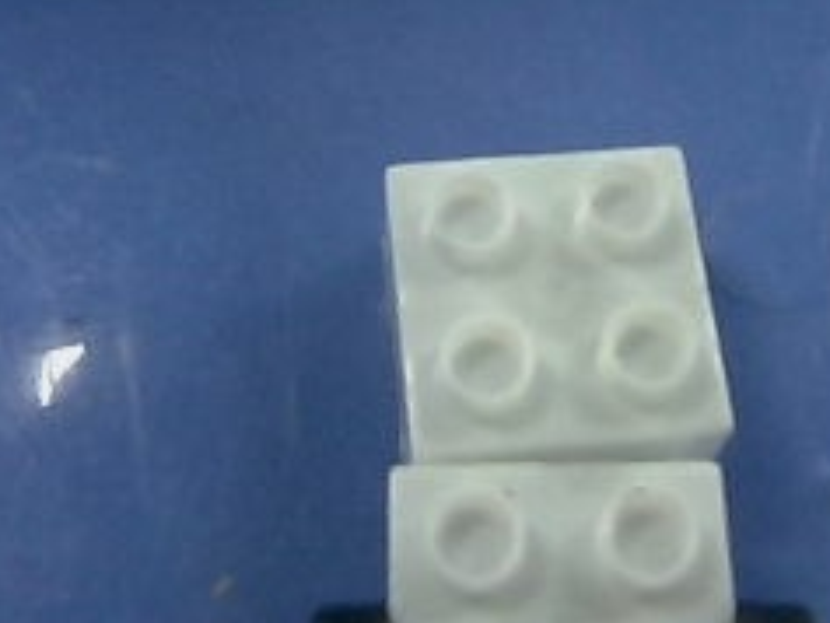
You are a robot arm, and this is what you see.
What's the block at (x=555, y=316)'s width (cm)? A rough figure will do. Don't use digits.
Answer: Three centimetres.
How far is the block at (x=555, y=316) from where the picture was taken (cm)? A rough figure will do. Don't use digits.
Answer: Sixteen centimetres.
